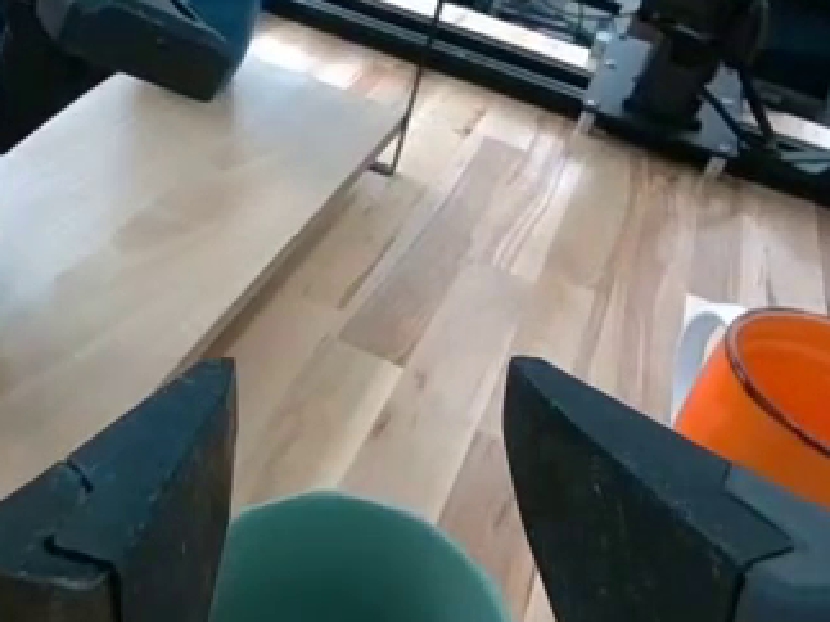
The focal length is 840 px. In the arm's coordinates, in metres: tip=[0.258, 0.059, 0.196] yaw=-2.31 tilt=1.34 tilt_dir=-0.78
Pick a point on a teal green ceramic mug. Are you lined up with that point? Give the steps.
Teal green ceramic mug: at (361, 620)
Spot straight below the gripper: below the image
Error right in the image ≈ 0.029 m
Error up in the image ≈ 0.060 m
Image right, in the arm's axes = (cos(yaw), sin(yaw)) = (cos(-2.31), sin(-2.31)) = (-0.674, -0.739)
Image up, in the arm's axes = (-sin(yaw), cos(yaw)) = (0.739, -0.674)
Move = error right × image right + error up × image up = 0.029 × (-0.674, -0.739) + 0.060 × (0.739, -0.674) = (0.025, -0.062) m
Target = tip + move = (0.258, 0.059) + (0.025, -0.062) = (0.283, -0.003) m
Length of the move = √(0.025² + (-0.062)²) = 0.067 m
Lined up (within 0.02 m)? 0.067 ≥ 0.02, so no
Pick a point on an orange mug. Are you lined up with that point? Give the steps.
Orange mug: at (818, 381)
Spot straight below the gripper: below the image
Error right in the image ≈ 0.221 m
Error up in the image ≈ 0.172 m
Image right, in the arm's axes = (cos(yaw), sin(yaw)) = (cos(-2.31), sin(-2.31)) = (-0.674, -0.739)
Image up, in the arm's axes = (-sin(yaw), cos(yaw)) = (0.739, -0.674)
Move = error right × image right + error up × image up = 0.221 × (-0.674, -0.739) + 0.172 × (0.739, -0.674) = (-0.022, -0.279) m
Target = tip + move = (0.258, 0.059) + (-0.022, -0.279) = (0.236, -0.220) m
Length of the move = √((-0.022)² + (-0.279)²) = 0.280 m
Lined up (within 0.02 m)? 0.280 ≥ 0.02, so no
